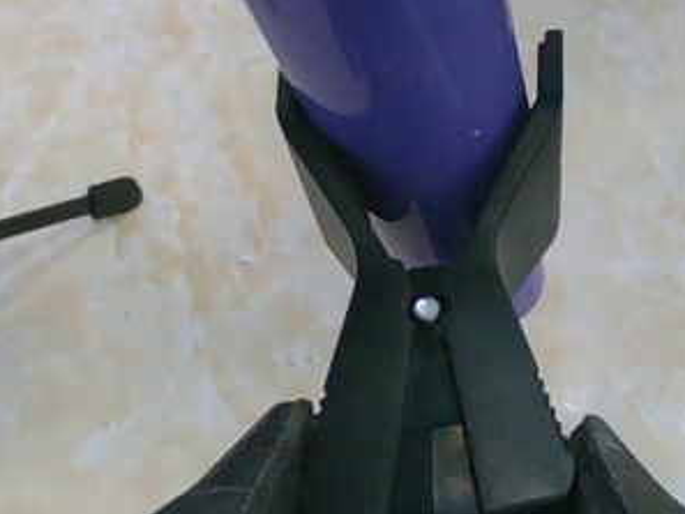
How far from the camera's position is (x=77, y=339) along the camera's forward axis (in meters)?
0.409

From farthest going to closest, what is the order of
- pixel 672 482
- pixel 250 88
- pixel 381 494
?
pixel 250 88 → pixel 672 482 → pixel 381 494

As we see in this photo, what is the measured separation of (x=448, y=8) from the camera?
12.3 centimetres

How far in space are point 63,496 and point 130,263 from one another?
0.097m

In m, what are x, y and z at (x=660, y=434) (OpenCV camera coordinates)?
(0.113, 0.063, 0.340)

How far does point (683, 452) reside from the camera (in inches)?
13.21

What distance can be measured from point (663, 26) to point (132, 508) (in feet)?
0.943

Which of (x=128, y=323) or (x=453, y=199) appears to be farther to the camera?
(x=128, y=323)

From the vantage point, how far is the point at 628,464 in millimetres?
117

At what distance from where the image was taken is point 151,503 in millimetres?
372

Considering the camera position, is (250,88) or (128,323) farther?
(250,88)

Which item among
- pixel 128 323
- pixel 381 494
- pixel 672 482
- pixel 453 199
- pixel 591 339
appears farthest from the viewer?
pixel 128 323

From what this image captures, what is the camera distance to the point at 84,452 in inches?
15.23

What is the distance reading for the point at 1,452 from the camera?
0.395m

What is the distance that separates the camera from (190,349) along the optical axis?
39.6 cm

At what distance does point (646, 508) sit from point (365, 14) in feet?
0.212

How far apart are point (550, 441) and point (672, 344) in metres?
0.248

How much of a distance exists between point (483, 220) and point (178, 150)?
310mm

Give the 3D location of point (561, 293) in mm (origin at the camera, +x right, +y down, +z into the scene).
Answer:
(83, 14, 371)

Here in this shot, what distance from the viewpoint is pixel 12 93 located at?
0.473 metres

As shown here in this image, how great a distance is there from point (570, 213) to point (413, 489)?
0.277 meters

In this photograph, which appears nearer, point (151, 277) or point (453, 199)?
point (453, 199)

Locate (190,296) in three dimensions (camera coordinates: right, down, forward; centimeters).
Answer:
(-6.0, 1.6, 40.6)
